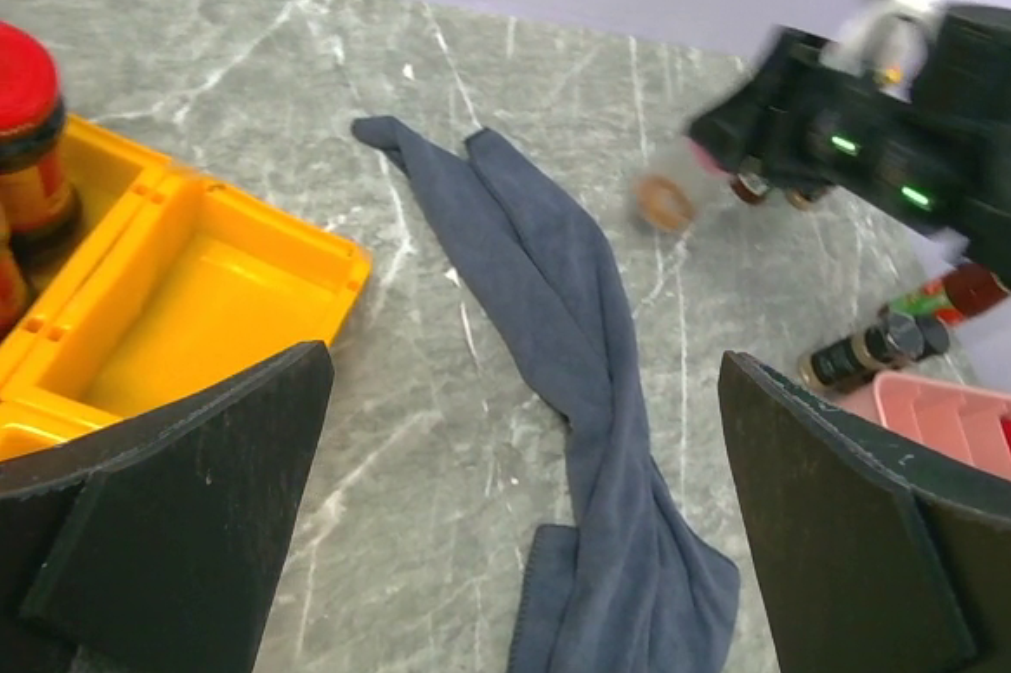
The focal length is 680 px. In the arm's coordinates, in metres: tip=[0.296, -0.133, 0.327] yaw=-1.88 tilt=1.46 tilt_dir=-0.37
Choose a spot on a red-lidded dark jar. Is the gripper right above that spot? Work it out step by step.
Red-lidded dark jar: at (39, 198)
Going straight down, the gripper lands at: (303, 573)
Error right in the picture ≈ -0.175 m
Error up in the picture ≈ 0.155 m
Picture right, in the arm's axes = (cos(yaw), sin(yaw)) = (cos(-1.88), sin(-1.88)) = (-0.304, -0.953)
Picture up, in the arm's axes = (-sin(yaw), cos(yaw)) = (0.953, -0.304)
Move = error right × picture right + error up × picture up = -0.175 × (-0.304, -0.953) + 0.155 × (0.953, -0.304) = (0.201, 0.120) m
Target = tip + move = (0.296, -0.133) + (0.201, 0.120) = (0.497, -0.013) m
Distance to move = √(0.201² + 0.120²) = 0.234 m
Lined up (within 0.02 m)? 0.234 ≥ 0.02, so no
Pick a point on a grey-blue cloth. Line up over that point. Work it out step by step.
Grey-blue cloth: at (628, 607)
Going straight down, the gripper lands at: (303, 573)
Error right in the picture ≈ 0.203 m
Error up in the picture ≈ -0.008 m
Picture right, in the arm's axes = (cos(yaw), sin(yaw)) = (cos(-1.88), sin(-1.88)) = (-0.304, -0.953)
Picture up, in the arm's axes = (-sin(yaw), cos(yaw)) = (0.953, -0.304)
Move = error right × picture right + error up × picture up = 0.203 × (-0.304, -0.953) + (-0.008) × (0.953, -0.304) = (-0.069, -0.191) m
Target = tip + move = (0.296, -0.133) + (-0.069, -0.191) = (0.227, -0.324) m
Distance to move = √((-0.069)² + (-0.191)²) = 0.203 m
Already lined up (within 0.02 m)? 0.203 ≥ 0.02, so no
